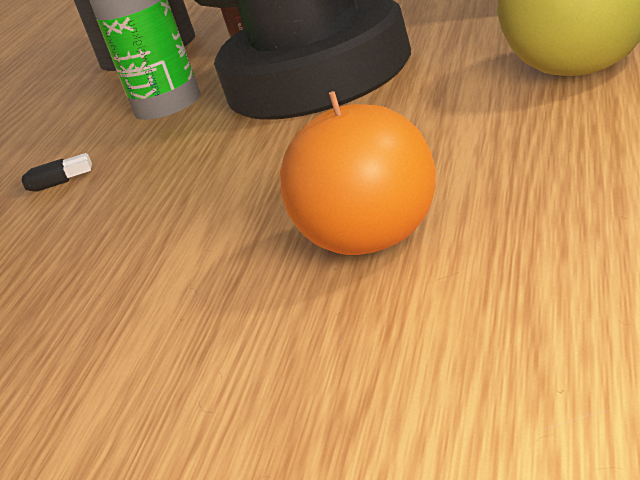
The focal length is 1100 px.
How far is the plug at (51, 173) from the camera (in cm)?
65.1
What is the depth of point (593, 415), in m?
0.343
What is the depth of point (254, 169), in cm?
59.7
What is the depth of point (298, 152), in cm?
45.3
